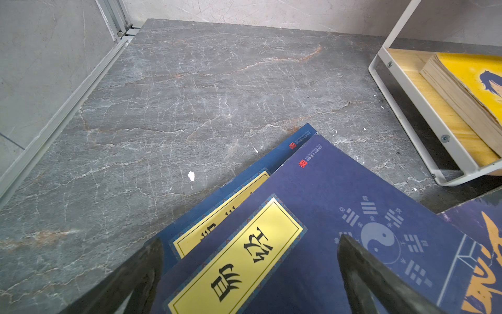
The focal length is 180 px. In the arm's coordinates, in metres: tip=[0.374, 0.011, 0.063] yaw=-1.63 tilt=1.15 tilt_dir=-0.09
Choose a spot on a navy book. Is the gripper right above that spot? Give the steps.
Navy book: pixel (262, 265)
Spot straight below the gripper: (247, 260)
Gap right in the image ≈ 0.009 m
Gap up in the image ≈ -0.002 m
Image right, in the arm's axes = (cos(yaw), sin(yaw)) = (cos(-1.63), sin(-1.63)) = (-0.059, -0.998)
Image up, in the arm's axes = (-sin(yaw), cos(yaw)) = (0.998, -0.059)
Move = gap right * image right + gap up * image up = 0.009 * (-0.059, -0.998) + (-0.002) * (0.998, -0.059) = (-0.003, -0.009) m
New position = tip + move = (0.374, 0.011) + (-0.003, -0.009) = (0.371, 0.002) m
Distance to move = sqrt((-0.003)^2 + (-0.009)^2) = 0.009 m
Lined up (within 0.02 m)? 0.009 < 0.02, so yes
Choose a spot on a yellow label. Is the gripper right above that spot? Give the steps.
Yellow label: pixel (223, 285)
Spot straight below the gripper: (247, 260)
Gap right in the image ≈ -0.015 m
Gap up in the image ≈ -0.013 m
Image right, in the arm's axes = (cos(yaw), sin(yaw)) = (cos(-1.63), sin(-1.63)) = (-0.059, -0.998)
Image up, in the arm's axes = (-sin(yaw), cos(yaw)) = (0.998, -0.059)
Move = gap right * image right + gap up * image up = -0.015 * (-0.059, -0.998) + (-0.013) * (0.998, -0.059) = (-0.012, 0.016) m
New position = tip + move = (0.374, 0.011) + (-0.012, 0.016) = (0.362, 0.027) m
Distance to move = sqrt((-0.012)^2 + 0.016^2) = 0.02000 m
Lined up (within 0.02 m)? 0.02000 >= 0.02, so no
